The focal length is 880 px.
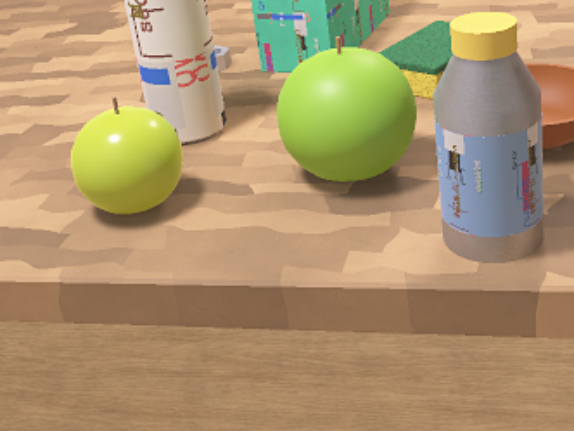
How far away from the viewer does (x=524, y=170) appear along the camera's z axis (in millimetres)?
415

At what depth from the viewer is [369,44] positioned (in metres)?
0.726

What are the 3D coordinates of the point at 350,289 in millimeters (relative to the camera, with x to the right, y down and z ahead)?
(31, 35, 440)

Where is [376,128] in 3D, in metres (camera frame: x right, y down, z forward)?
(0.049, -0.048, 0.483)

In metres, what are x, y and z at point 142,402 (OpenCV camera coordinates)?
(-0.248, 0.315, 1.566)

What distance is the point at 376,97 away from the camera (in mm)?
481

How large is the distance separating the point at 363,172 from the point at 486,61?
0.403 feet

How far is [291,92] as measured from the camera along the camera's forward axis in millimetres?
496

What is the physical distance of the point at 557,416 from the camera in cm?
141.8

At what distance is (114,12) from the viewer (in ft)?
2.971

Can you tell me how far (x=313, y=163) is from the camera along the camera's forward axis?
0.500 metres

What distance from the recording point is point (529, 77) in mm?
406

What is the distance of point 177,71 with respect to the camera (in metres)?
0.569
